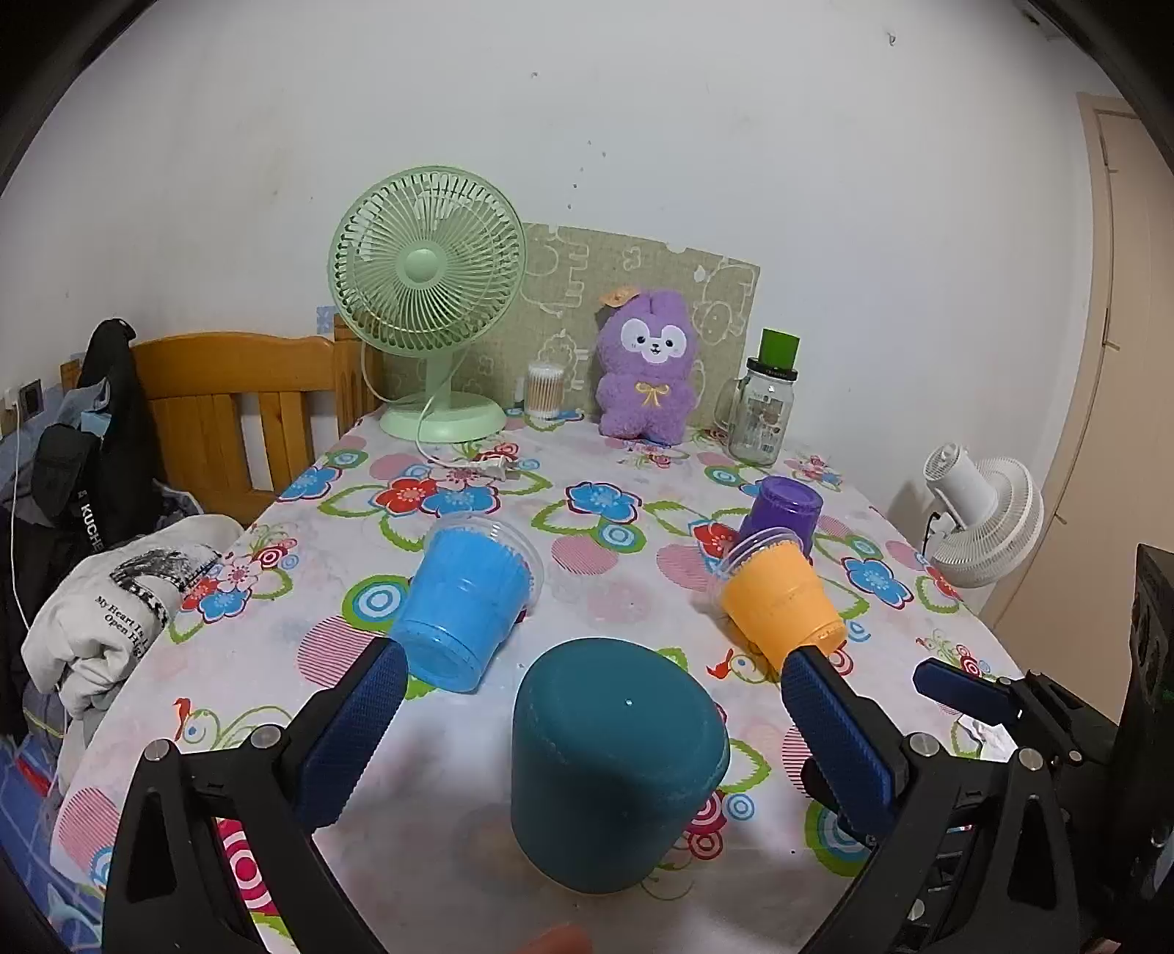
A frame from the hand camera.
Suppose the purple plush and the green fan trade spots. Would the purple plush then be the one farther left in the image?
yes
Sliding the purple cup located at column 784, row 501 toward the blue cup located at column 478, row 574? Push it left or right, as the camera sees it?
left
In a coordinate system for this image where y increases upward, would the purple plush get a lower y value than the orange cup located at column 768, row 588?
no
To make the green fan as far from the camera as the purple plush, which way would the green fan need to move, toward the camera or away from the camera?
away from the camera
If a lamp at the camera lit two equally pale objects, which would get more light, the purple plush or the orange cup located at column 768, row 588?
the orange cup
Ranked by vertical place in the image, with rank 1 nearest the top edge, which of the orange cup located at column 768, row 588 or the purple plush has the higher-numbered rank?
the orange cup
